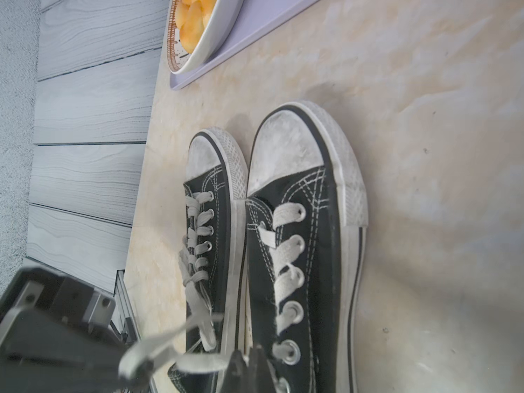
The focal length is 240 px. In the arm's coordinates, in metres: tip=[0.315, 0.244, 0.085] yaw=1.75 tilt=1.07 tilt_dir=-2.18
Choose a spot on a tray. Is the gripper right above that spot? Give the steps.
Tray: pixel (265, 13)
Where the gripper would land: (293, 339)
Offset right in the picture ≈ -0.053 m
Offset up in the picture ≈ 0.250 m
Picture right, in the arm's axes = (cos(yaw), sin(yaw)) = (cos(1.75), sin(1.75)) = (-0.178, 0.984)
Picture up, in the arm's axes = (-sin(yaw), cos(yaw)) = (-0.984, -0.178)
Move = offset right · picture right + offset up · picture up = -0.053 · (-0.178, 0.984) + 0.250 · (-0.984, -0.178) = (-0.237, -0.097) m
New position = tip + move = (0.315, 0.244) + (-0.237, -0.097) = (0.078, 0.147) m
Distance to move = √((-0.237)² + (-0.097)²) = 0.256 m
Lined up (within 0.02 m)? 0.256 ≥ 0.02, so no
